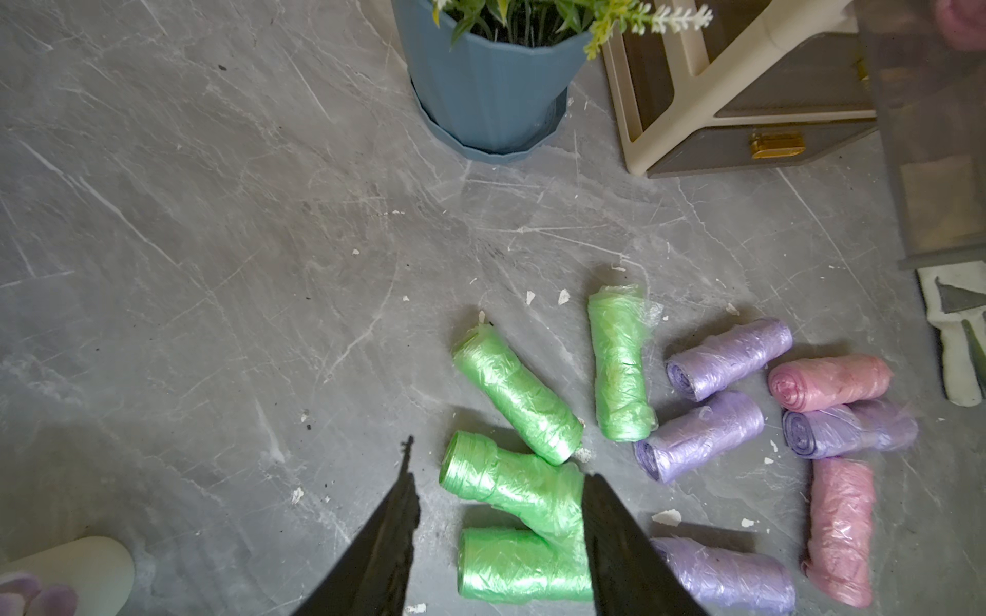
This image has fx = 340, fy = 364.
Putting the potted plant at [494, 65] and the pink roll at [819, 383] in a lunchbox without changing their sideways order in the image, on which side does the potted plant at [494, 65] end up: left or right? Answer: Left
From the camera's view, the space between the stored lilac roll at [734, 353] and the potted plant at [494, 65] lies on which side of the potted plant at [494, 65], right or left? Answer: Right
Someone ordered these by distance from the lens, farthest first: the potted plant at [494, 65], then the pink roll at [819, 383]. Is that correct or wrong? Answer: Wrong
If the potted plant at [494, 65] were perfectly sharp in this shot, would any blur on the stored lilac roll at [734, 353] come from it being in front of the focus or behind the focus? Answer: Behind the focus
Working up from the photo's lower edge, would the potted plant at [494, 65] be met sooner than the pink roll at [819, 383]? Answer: No
